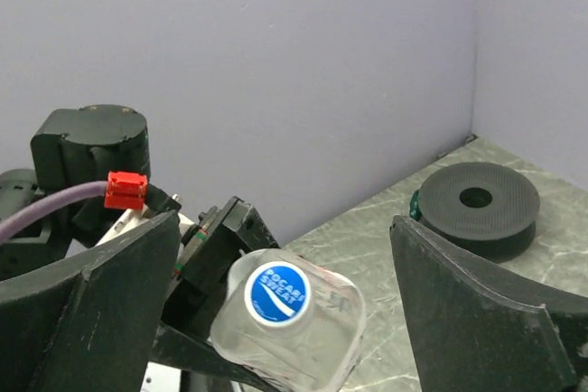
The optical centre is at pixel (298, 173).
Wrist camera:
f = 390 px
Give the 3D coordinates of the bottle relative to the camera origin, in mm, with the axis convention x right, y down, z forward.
(-4, 63, 165)
